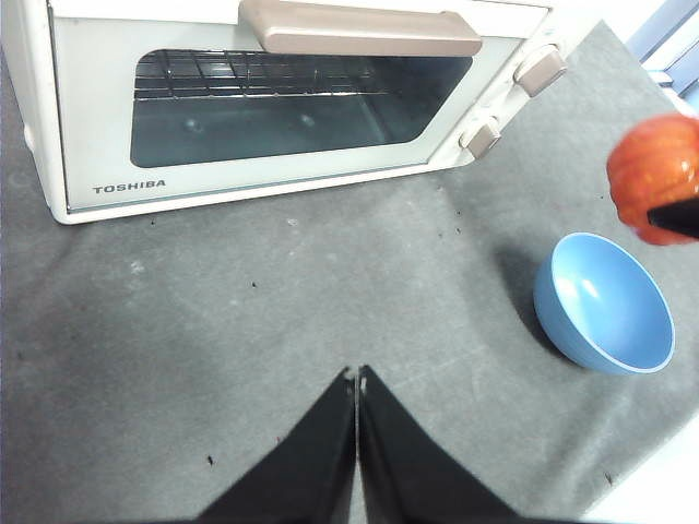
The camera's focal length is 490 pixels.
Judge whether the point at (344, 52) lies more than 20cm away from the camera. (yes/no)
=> Yes.
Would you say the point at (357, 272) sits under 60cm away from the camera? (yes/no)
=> Yes.
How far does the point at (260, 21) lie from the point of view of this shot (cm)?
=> Around 21.9cm.
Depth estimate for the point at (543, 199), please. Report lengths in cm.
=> The depth is 57.1cm.
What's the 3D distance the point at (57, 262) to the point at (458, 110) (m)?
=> Close to 0.314m.
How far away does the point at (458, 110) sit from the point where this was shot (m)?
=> I'd estimate 0.408m.
